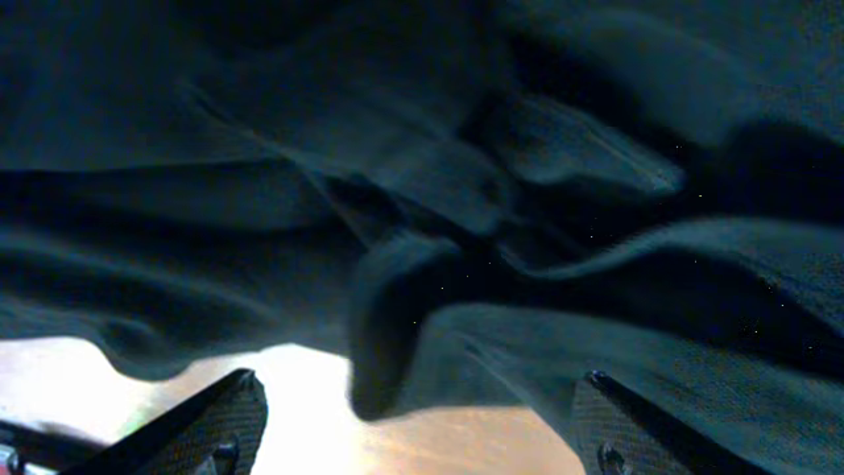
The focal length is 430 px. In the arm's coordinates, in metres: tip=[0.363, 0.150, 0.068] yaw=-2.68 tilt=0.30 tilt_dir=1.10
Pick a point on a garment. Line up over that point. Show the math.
Garment: pixel (491, 195)
Spot straight below the gripper: (448, 290)
Error right in the image ≈ 0.008 m
Error up in the image ≈ 0.026 m
Image right, in the arm's axes = (cos(yaw), sin(yaw)) = (cos(-2.68), sin(-2.68)) = (-0.895, -0.445)
Image up, in the arm's axes = (-sin(yaw), cos(yaw)) = (0.445, -0.895)
Move = error right · image right + error up · image up = 0.008 · (-0.895, -0.445) + 0.026 · (0.445, -0.895) = (0.004, -0.027) m
Goal = tip + move = (0.363, 0.150) + (0.004, -0.027) = (0.367, 0.123) m
Length of the move = √(0.004² + (-0.027)²) = 0.027 m
Lined up to begin with (within 0.02 m)? 0.027 ≥ 0.02, so no
